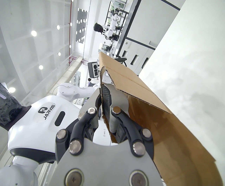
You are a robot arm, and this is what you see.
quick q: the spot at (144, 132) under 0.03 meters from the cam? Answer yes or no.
no
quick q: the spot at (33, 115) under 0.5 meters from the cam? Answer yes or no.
yes
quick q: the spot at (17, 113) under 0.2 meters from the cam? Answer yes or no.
no
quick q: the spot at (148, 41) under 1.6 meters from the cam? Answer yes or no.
yes
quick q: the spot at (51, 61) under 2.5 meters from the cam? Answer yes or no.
no
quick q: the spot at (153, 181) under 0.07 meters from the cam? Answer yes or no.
yes
